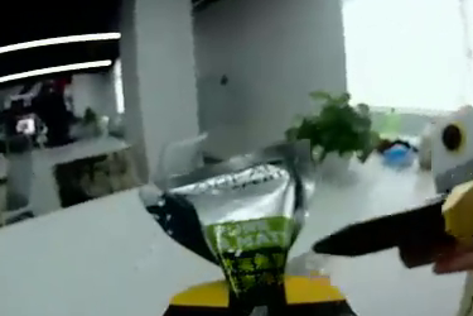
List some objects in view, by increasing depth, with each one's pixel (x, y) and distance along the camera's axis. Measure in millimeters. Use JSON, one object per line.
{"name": "green potted plant", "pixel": [339, 129], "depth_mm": 985}
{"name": "blue plastic object", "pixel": [399, 156], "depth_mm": 1140}

